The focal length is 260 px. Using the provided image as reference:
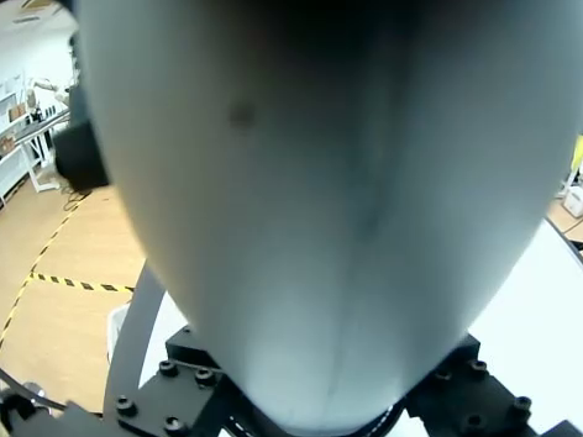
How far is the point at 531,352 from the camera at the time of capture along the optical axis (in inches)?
5.74

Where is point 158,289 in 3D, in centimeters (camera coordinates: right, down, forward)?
(-14.0, 7.3, 24.2)

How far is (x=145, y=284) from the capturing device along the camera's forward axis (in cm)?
25.1

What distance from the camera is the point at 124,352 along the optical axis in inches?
7.14

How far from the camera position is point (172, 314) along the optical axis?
217 mm

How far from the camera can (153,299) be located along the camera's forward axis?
9.15 inches

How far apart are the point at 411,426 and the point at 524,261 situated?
0.892ft

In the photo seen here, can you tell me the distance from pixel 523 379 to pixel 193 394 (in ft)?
0.848

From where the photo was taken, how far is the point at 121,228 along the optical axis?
1.536 m

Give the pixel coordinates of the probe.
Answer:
[340,166]

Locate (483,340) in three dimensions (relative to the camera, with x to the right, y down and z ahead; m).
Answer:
(0.172, 0.114, 0.173)

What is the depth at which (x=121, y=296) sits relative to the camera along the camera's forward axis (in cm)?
110.6

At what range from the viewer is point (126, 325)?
0.684 ft
